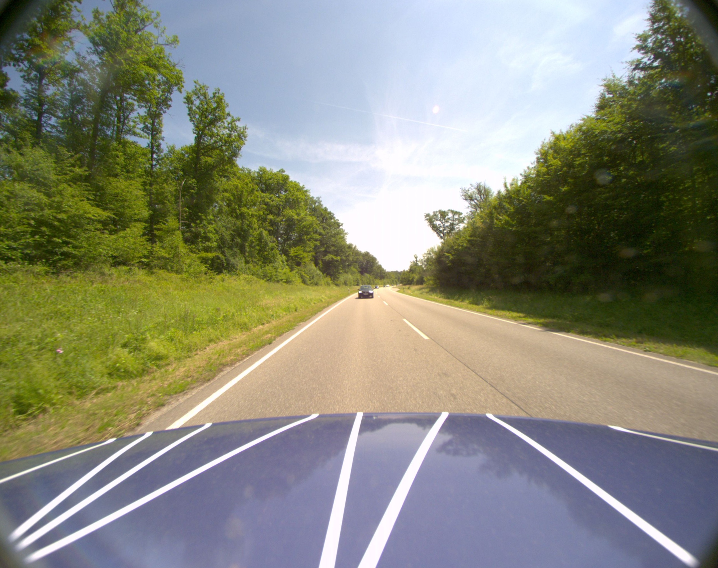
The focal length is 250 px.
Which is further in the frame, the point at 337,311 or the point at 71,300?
the point at 337,311

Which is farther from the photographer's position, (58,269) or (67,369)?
(58,269)

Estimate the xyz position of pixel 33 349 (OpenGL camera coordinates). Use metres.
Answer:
(-6.49, -1.24, -5.00)

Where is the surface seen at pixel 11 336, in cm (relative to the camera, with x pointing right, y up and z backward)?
(-710, -101, -512)

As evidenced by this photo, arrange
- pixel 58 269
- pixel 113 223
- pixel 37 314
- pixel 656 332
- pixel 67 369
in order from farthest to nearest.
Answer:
pixel 113 223 → pixel 58 269 → pixel 656 332 → pixel 37 314 → pixel 67 369

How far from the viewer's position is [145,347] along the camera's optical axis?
656 centimetres

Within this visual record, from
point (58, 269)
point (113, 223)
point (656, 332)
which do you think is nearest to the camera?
point (656, 332)

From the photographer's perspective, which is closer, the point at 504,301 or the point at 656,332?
the point at 656,332

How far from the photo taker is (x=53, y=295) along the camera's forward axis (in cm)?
743

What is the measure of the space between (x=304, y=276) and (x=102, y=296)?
35495mm

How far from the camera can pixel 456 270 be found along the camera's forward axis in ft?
105

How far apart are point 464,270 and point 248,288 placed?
74.6ft

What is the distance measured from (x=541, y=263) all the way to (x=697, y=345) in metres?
15.0

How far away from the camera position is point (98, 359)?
18.4ft

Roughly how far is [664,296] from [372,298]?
22169mm

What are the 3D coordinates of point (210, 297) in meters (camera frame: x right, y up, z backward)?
(-8.27, -0.57, -13.90)

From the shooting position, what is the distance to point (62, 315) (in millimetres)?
6498

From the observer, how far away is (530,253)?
18.3 m

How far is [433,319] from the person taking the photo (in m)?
11.4

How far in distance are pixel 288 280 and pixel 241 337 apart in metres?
25.8

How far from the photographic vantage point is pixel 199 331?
27.8ft

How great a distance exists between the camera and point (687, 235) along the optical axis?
33.3 ft

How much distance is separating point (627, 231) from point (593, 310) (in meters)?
4.49
